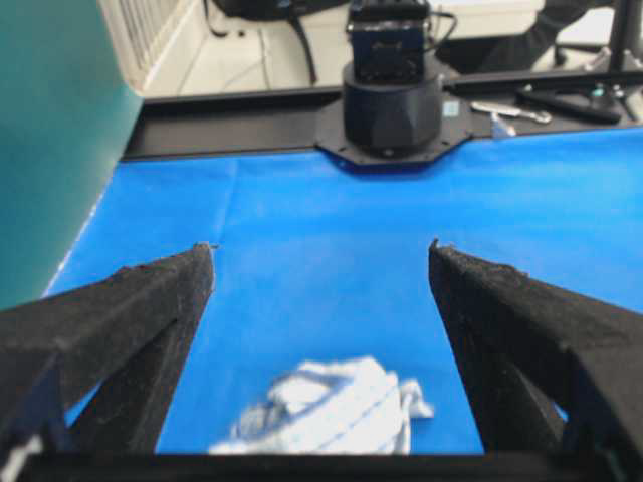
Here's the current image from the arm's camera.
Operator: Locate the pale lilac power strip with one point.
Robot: This photo doesn't show any pale lilac power strip.
Operator: Which is nearer to the camera, would you say: the spot at <404, 223> or the spot at <189, 391>?
Robot: The closer one is the spot at <189, 391>.
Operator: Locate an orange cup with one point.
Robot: There isn't an orange cup in this view.
Operator: what depth is the towel at
Use millimetres.
Robot: Around 445 millimeters.
